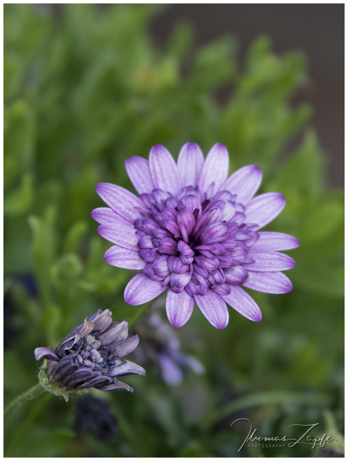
Q1. Looking at the picture, what's the actual width of the flower center @ (193, 239)?
A: 4.9 cm
B: 3.0 cm
A1. B

Q2. How much jaw opening does the purple petal @ (214, 168) require?
A2. 0.7 cm

Q3. What distance separates the flower center @ (193, 239) from the camera?
A: 26.8 cm
B: 15.9 cm
C: 9.4 cm
A3. B

Q4. Give an estimate of the distance between the purple petal @ (214, 168) and the flower center @ (193, 239).
A: 3.4 cm
B: 2.0 cm
C: 5.9 cm
A4. B

